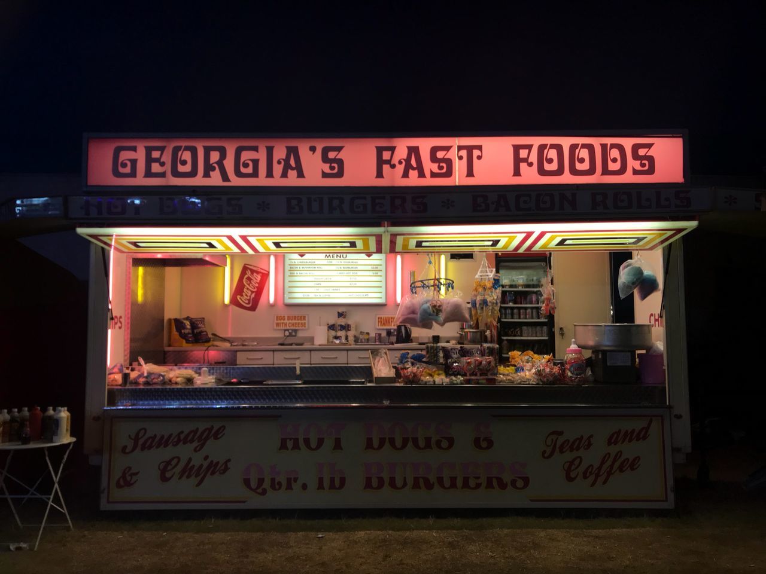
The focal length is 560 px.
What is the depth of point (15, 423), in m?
4.684
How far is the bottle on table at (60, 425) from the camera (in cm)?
470.3
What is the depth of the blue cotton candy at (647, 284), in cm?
546.9
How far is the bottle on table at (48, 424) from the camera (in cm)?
471.1
